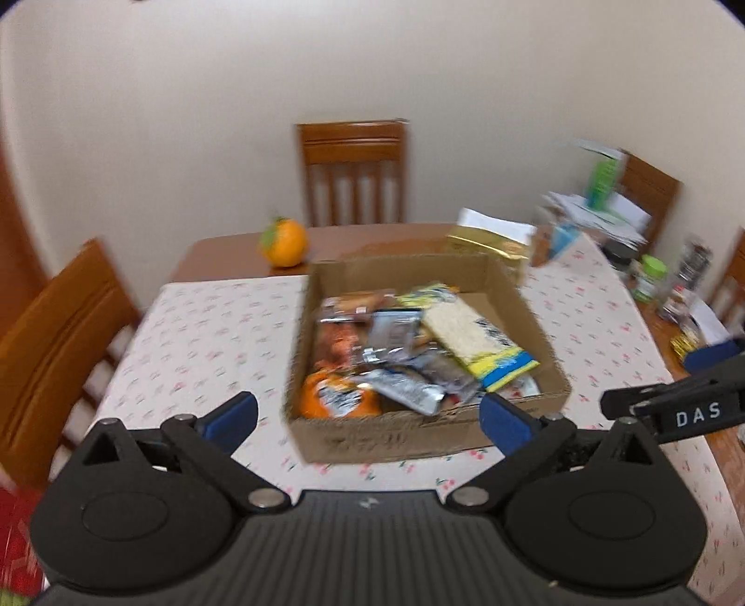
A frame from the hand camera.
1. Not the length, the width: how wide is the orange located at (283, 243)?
8.1 cm
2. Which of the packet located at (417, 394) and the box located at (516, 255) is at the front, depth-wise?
The packet
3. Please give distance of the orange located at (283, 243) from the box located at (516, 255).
37.1 cm
